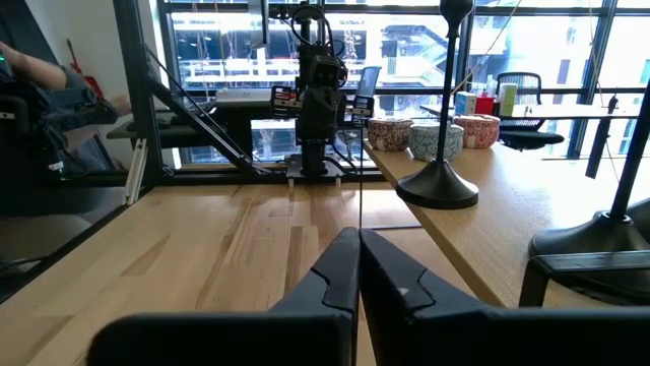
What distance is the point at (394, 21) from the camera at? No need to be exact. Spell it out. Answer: Eleven feet.
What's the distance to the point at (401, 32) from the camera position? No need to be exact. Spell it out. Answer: Eleven feet.
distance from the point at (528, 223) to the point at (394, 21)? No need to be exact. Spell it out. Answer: Twelve feet.
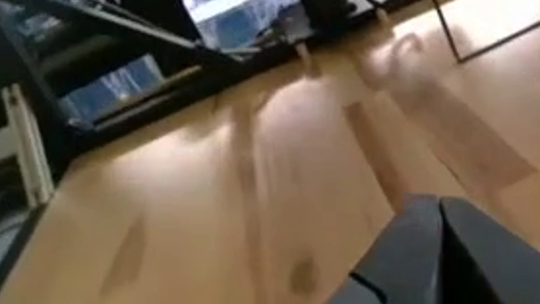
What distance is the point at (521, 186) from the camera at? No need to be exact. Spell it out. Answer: One foot.
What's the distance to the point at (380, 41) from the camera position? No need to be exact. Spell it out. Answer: Two feet.
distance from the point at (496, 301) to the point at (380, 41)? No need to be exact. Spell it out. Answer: Two feet.
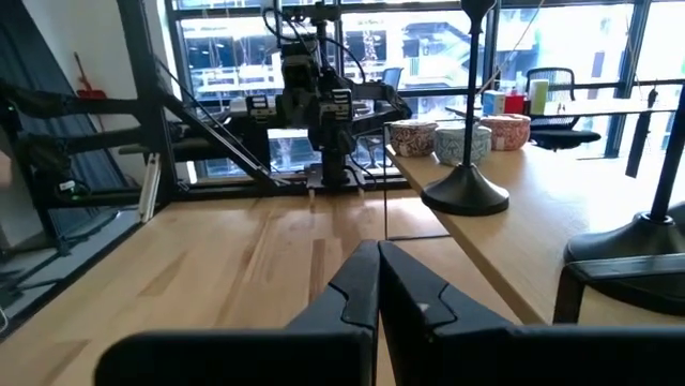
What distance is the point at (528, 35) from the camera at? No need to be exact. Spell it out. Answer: Twelve feet.
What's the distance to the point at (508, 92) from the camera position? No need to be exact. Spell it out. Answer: Seven feet.
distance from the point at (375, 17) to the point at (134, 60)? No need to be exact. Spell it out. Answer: Eleven feet.
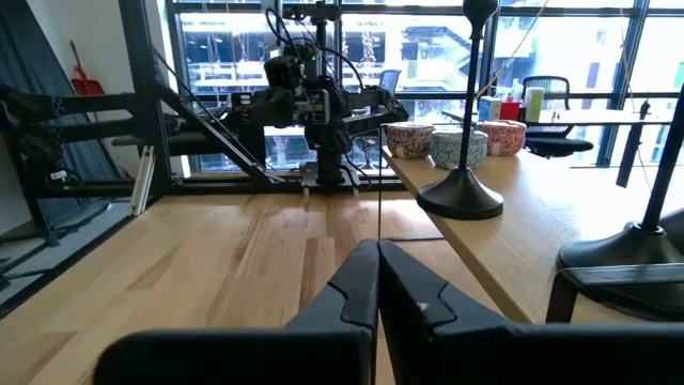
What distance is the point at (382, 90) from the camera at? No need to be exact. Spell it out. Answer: Three feet.
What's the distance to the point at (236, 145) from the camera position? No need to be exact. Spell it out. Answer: Three feet.
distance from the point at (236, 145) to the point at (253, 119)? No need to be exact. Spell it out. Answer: One foot.
